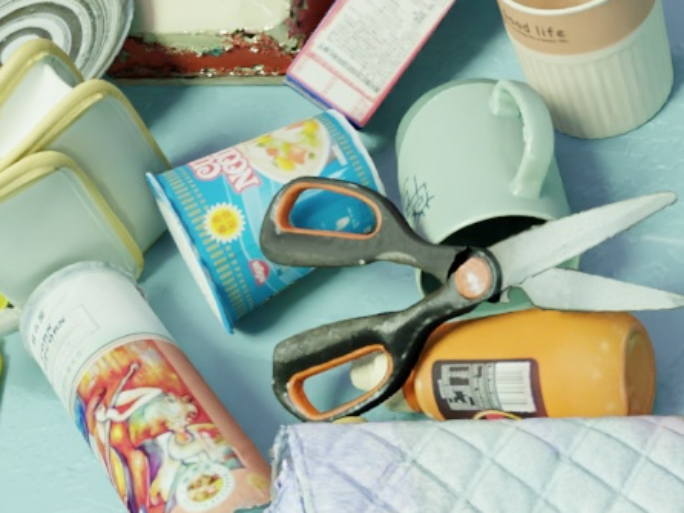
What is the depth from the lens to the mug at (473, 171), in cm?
71.7
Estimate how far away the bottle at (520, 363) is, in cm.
67.8
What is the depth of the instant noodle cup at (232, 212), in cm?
77.2
